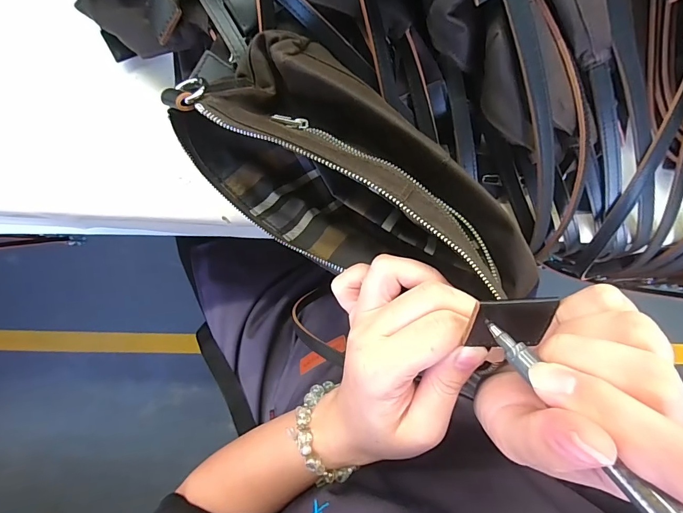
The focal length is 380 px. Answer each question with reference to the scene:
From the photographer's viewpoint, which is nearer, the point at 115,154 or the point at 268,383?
the point at 268,383

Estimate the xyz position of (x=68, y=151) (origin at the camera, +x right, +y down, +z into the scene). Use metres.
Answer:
(-0.369, -0.141, 0.505)

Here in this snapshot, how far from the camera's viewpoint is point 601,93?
25.2 cm

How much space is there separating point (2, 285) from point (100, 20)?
1128 mm

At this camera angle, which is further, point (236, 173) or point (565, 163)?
point (565, 163)

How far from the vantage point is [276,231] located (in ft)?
0.777

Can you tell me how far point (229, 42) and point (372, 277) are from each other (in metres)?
0.182

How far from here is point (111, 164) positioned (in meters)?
0.580

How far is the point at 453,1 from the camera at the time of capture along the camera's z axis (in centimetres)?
21.1

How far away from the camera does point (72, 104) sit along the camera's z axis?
0.497 metres

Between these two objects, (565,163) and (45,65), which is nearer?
(565,163)

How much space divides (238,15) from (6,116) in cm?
33.8

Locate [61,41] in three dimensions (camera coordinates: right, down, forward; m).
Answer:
(-0.367, -0.281, 0.490)

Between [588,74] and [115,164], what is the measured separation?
2.016 feet

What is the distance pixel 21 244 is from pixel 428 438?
703mm

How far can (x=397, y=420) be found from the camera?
0.179m

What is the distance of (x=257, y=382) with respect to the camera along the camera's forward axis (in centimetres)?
47.3

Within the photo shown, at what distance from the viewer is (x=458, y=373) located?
169 mm

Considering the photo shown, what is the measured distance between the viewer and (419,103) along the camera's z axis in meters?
0.265

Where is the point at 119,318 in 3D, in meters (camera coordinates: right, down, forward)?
(-0.743, 0.209, 1.253)

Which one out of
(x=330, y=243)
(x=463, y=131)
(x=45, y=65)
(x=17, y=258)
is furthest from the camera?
(x=17, y=258)

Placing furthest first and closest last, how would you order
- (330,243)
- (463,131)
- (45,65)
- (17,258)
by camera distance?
(17,258), (45,65), (463,131), (330,243)

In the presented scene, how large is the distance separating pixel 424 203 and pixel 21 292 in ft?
4.243
